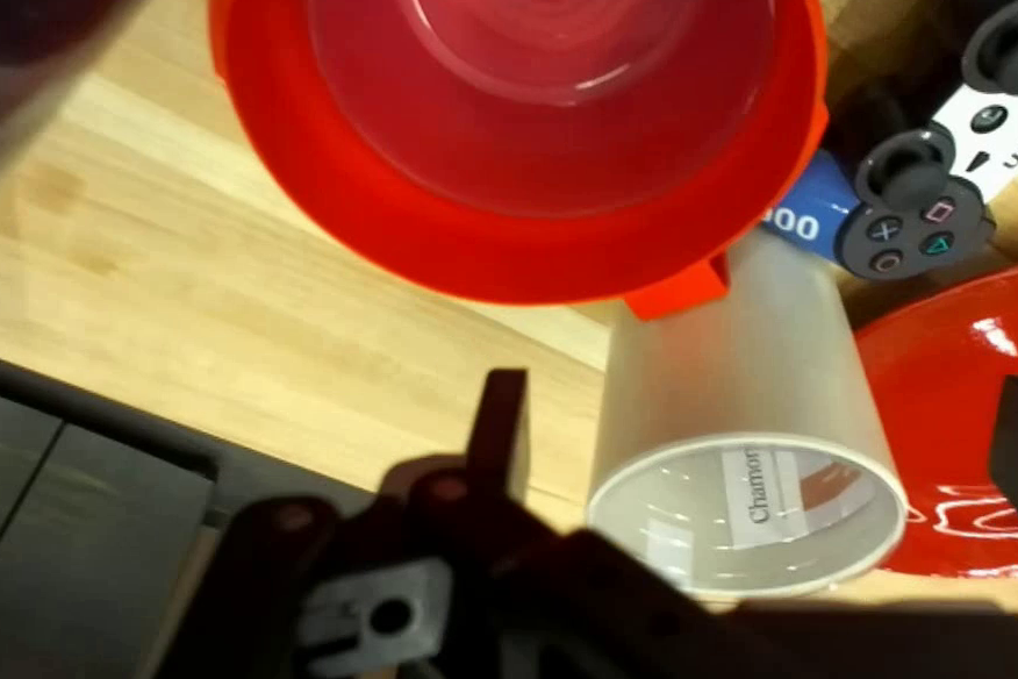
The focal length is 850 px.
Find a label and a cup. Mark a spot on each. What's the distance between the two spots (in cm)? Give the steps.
Label: at (794, 491), depth ≈ 31.3 cm
Cup: at (747, 493), depth ≈ 32.1 cm
Offset across the image ≈ 1.6 cm
Depth offset = 32.1 - 31.3 = 0.8 cm
Distance = sqrt(offset across the image^2 + depth offset^2) = sqrt(1.6^2 + 0.8^2) = 1.8 cm
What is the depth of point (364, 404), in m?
0.430
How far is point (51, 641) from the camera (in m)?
2.171
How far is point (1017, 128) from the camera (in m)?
0.246
